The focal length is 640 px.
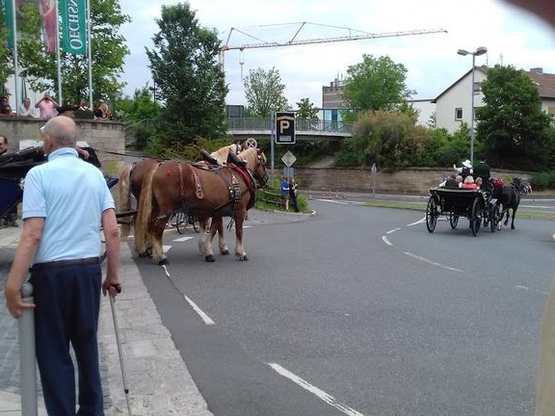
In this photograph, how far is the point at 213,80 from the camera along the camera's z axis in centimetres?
4385

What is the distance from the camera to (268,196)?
3395 centimetres

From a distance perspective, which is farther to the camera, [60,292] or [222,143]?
[222,143]

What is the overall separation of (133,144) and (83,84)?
42.1ft

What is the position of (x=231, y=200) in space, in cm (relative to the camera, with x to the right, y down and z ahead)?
(-88, -14, 1233)

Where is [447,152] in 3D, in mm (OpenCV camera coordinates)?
(16037, -5233, 61324)

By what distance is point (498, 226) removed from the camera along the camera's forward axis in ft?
73.9

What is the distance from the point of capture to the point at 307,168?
7189 cm

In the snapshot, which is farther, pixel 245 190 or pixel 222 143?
pixel 222 143

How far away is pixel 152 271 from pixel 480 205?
12.4m

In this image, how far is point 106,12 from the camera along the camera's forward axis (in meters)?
43.5

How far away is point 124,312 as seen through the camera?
7861 millimetres

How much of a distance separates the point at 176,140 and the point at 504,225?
2378cm

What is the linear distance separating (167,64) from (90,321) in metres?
41.2

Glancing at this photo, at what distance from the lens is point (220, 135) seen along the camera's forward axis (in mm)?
43561

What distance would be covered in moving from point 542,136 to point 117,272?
181 feet

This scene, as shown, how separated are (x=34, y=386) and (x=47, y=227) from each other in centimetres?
96

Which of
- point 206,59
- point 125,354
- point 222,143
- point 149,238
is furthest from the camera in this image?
point 206,59

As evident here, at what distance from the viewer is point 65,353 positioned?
400 cm

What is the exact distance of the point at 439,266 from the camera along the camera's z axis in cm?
1265

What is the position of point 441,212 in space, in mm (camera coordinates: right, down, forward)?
(5193, 137, 20550)

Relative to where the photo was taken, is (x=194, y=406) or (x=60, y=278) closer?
(x=60, y=278)

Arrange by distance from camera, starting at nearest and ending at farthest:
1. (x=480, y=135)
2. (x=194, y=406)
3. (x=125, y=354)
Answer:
(x=194, y=406), (x=125, y=354), (x=480, y=135)
